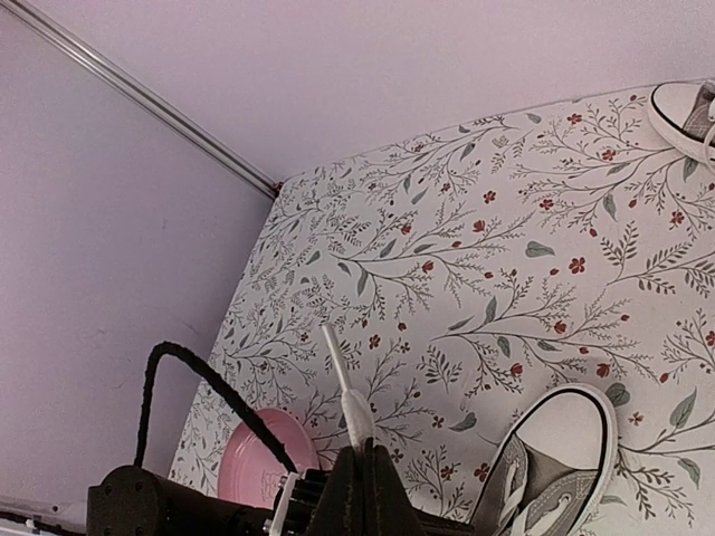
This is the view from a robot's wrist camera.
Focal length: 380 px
1. Pixel (x=652, y=85) — depth? Reply in plain English.
The camera sees pixel (x=652, y=85) at a depth of 31.6cm.
2. please estimate depth for pixel (x=417, y=184)
Reply in plain English.
The camera sees pixel (x=417, y=184) at a depth of 51.2cm.
3. how far away is pixel (x=463, y=73) from the camera in this shot
Reply in plain English.
From the viewpoint of this photo, pixel (x=463, y=73) is 42.9cm away.
4. Camera-to-pixel (x=238, y=308) range? Reply in plain English.
Looking through the camera, pixel (x=238, y=308) is about 68.5cm away.
5. What depth would a depth sensor at the camera report for pixel (x=95, y=154)? Reply in plain English.
Pixel (x=95, y=154) appears at a camera distance of 58.4cm.
6. does the camera sit more than 20cm from pixel (x=354, y=64)
Yes
7. Is the separation between pixel (x=74, y=299) and the camera under 40cm?
No
